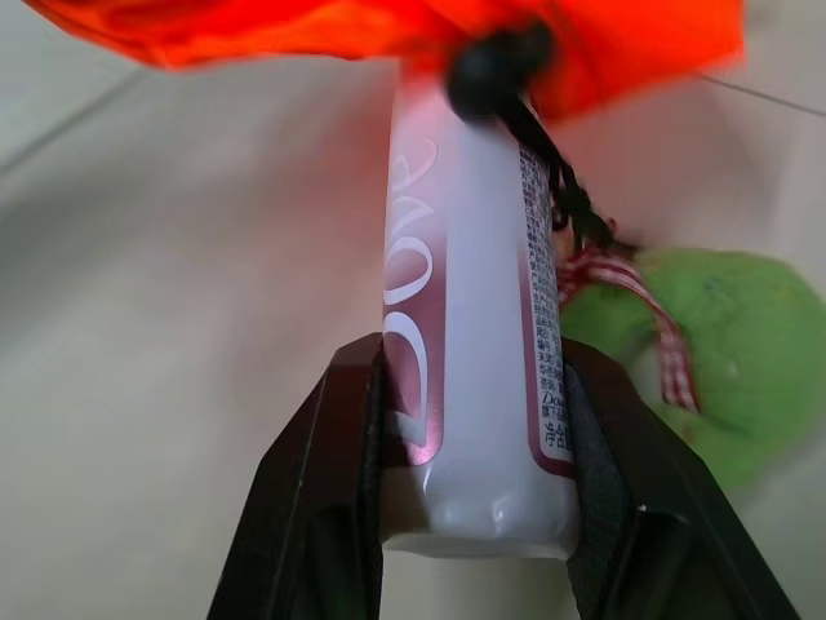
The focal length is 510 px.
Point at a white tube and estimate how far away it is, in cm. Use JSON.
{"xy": [467, 375], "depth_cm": 7.4}
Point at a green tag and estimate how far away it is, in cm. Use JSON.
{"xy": [737, 348], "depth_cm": 11.6}
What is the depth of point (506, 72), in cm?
9.2
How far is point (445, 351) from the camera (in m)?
0.076
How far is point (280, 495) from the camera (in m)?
0.060
